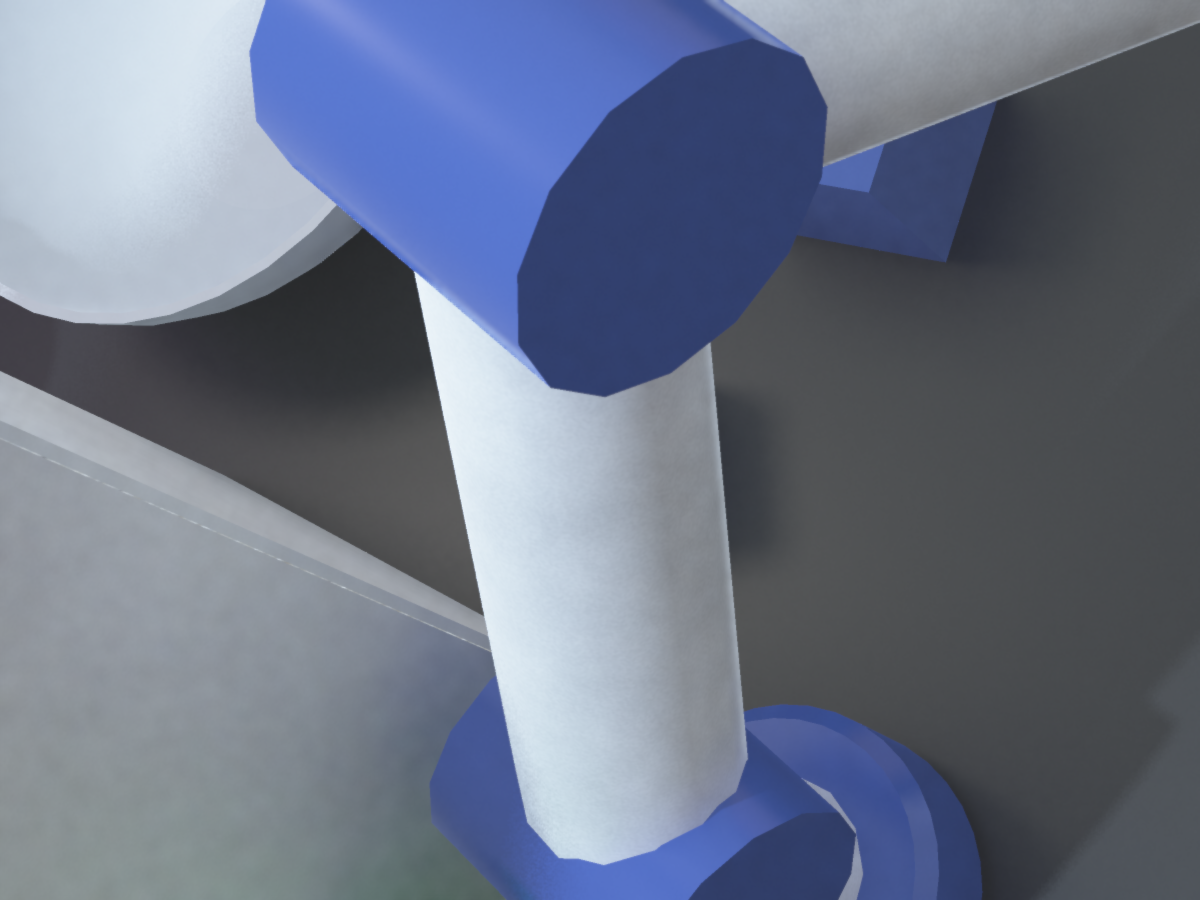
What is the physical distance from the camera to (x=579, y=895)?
56.2 cm

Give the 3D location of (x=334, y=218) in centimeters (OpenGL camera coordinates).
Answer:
(-6.8, 5.9, -72.9)

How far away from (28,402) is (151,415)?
7.62 inches

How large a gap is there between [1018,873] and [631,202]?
11.55 inches

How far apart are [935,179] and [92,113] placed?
0.27 meters

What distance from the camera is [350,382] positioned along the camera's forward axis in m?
0.78

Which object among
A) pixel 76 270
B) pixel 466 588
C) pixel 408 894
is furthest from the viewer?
pixel 76 270

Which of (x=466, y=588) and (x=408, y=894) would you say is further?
(x=466, y=588)

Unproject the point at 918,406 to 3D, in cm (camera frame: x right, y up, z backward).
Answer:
(7.8, 1.1, -69.8)

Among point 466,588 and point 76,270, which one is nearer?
point 466,588

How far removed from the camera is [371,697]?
1.978 ft

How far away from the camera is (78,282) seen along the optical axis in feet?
2.60

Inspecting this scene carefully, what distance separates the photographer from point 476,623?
0.67 metres

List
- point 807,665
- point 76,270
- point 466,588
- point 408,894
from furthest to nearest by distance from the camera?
point 76,270 > point 466,588 > point 807,665 > point 408,894

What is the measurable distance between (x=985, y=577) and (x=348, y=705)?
16.7 centimetres

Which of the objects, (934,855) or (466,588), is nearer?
(934,855)

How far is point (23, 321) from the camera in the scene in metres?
0.85

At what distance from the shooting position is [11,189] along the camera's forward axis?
2.672ft

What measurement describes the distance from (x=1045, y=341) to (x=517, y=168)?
313 mm

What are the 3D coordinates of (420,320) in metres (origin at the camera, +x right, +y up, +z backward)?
(-0.049, 0.035, -0.777)

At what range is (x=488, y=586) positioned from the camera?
1.661 ft

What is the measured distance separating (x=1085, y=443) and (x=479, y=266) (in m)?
0.30

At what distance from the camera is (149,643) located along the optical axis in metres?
0.54
